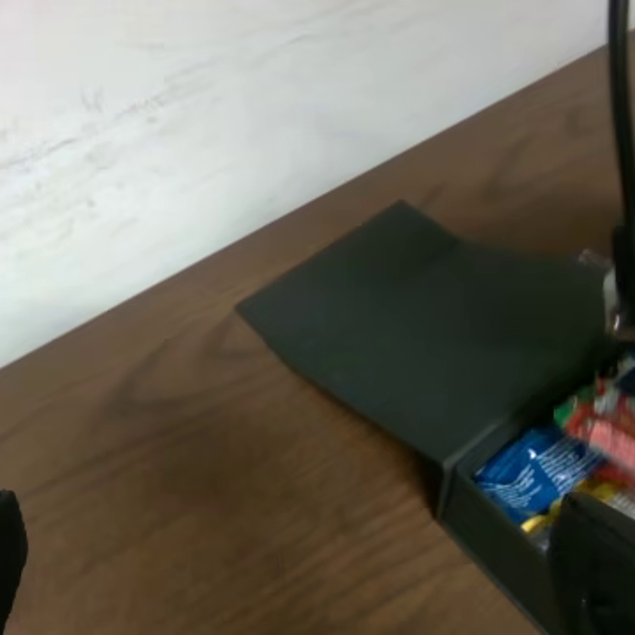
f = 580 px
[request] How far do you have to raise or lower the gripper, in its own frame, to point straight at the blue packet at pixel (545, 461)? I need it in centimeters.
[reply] down: 15.4 centimeters
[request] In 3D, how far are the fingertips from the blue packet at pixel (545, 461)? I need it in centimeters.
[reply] roughly 29.5 centimeters
